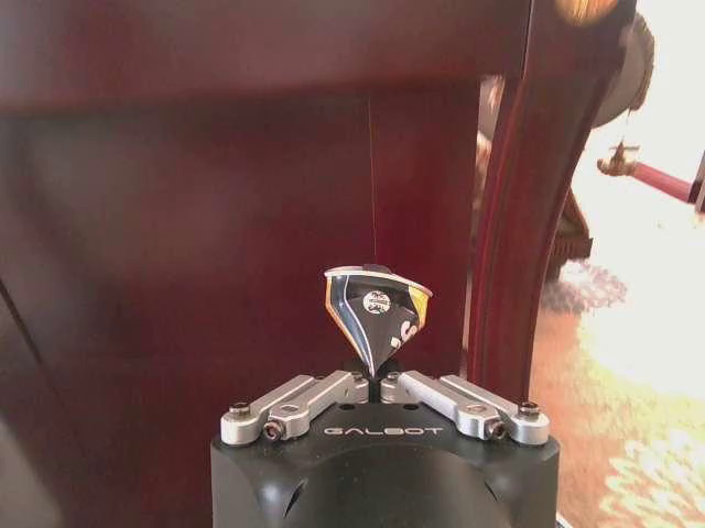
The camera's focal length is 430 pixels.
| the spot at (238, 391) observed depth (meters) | 0.63 |
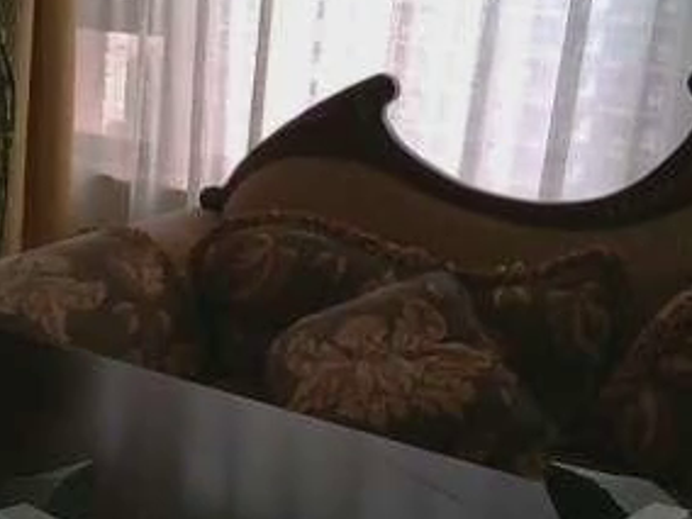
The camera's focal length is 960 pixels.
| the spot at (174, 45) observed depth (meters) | 2.57 |
